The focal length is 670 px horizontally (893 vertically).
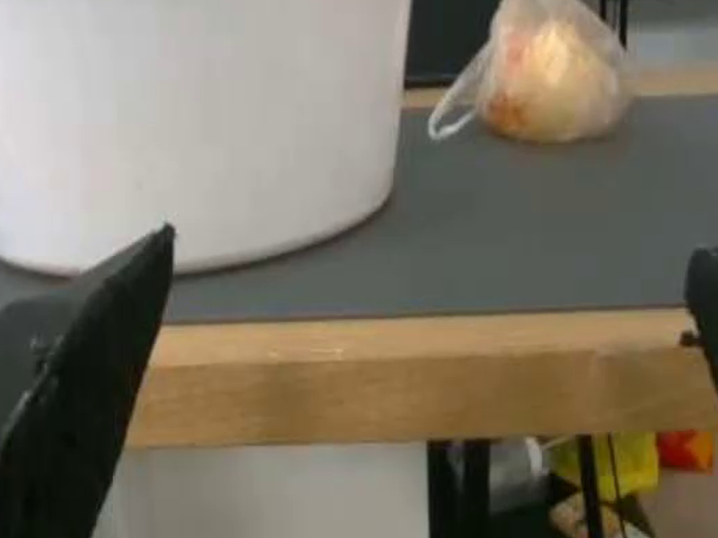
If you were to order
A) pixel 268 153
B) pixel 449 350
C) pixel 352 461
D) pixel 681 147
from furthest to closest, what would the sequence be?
pixel 352 461 > pixel 681 147 > pixel 268 153 > pixel 449 350

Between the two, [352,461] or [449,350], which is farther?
[352,461]

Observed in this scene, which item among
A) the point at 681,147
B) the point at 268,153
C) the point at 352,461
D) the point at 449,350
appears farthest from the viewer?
the point at 352,461

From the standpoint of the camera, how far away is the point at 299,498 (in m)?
1.010

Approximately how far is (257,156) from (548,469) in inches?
50.20

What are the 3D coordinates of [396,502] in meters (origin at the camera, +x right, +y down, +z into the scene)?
(0.058, 0.266, 1.007)

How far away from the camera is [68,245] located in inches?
9.95

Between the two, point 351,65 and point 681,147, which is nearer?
point 351,65

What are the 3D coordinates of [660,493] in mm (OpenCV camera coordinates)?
(683, 380, 1480)

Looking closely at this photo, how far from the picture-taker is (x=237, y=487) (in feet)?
3.308

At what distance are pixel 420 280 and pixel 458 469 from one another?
3.282ft

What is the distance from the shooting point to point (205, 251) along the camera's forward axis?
26.0 centimetres

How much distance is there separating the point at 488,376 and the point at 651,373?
0.163 ft

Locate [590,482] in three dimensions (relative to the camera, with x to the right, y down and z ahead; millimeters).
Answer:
(418, 289, 1188)

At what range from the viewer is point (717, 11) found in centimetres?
271.6

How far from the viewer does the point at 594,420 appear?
0.208 m

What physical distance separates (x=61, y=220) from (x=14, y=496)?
18.5 centimetres

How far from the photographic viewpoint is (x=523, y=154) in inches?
16.30

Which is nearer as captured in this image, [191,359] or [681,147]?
[191,359]

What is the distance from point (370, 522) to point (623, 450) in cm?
66.3

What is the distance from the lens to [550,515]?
132.3cm

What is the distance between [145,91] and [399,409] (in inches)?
4.71

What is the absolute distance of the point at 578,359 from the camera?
20.4 cm
